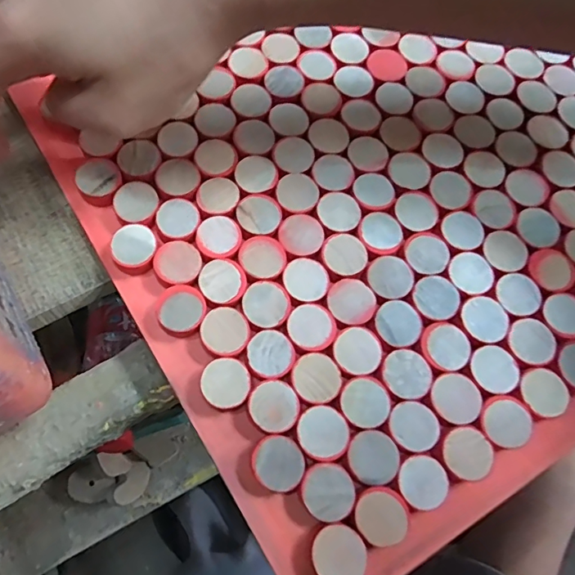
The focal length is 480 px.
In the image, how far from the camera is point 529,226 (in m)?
0.258

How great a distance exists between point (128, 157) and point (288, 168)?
81mm

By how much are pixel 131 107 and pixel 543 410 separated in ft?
0.709

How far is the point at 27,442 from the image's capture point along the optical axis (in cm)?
21.7

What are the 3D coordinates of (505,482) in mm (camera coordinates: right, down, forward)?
(91, 83, 221)

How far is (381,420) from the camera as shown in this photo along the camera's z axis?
215mm

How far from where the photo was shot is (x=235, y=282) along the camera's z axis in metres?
0.223

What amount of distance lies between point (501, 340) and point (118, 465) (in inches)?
14.59

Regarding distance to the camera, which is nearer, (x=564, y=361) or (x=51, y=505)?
(x=564, y=361)

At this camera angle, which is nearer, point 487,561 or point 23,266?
point 23,266

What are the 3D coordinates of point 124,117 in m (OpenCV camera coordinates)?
(-0.064, -0.067, 0.180)

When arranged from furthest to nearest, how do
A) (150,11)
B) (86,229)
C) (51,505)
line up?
(51,505)
(86,229)
(150,11)

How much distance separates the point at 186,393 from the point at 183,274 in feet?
0.178

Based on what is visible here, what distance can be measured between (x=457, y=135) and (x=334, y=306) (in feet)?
0.394

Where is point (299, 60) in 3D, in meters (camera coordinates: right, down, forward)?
(0.006, -0.128, 0.271)

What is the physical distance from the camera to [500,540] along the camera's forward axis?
0.298 meters

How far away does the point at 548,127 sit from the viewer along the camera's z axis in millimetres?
280

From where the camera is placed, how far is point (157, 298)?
0.737 ft

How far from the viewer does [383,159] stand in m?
0.257

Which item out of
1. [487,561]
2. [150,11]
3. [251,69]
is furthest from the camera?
[487,561]

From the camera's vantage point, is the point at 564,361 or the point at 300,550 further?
the point at 564,361

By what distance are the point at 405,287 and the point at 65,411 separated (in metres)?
0.174

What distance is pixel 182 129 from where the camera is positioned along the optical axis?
0.801ft
